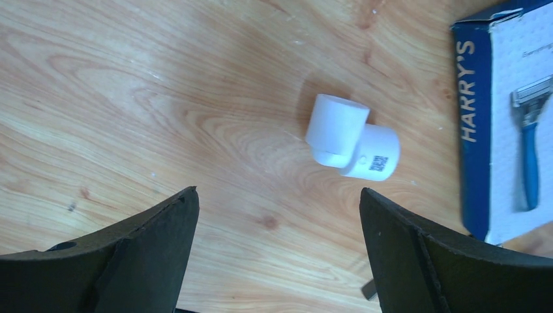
What is the distance between pixel (27, 163) and the white plastic elbow fitting at (353, 137), measured point to point? Roughly is fine.

20 cm

What's nearer the camera in this picture, pixel (90, 74) or pixel (118, 178)?

Pixel (90, 74)

Looking at this photo, what's the depth of pixel (53, 170)? Roughly is fine.

18 cm

In the actual world, pixel (118, 178) is how far from pixel (147, 121)? Roughly is fine.

5 cm

If I'm looking through this camera, how far away is the white plastic elbow fitting at (353, 137)? Roughly is fine.

17 cm

Depth estimate for pixel (147, 121), please. Roughly is fine.

17 cm

distance from camera to pixel (27, 163)? Roughly is fine.

17 cm

So which is further, pixel (235, 102) or pixel (184, 290)?

Pixel (184, 290)

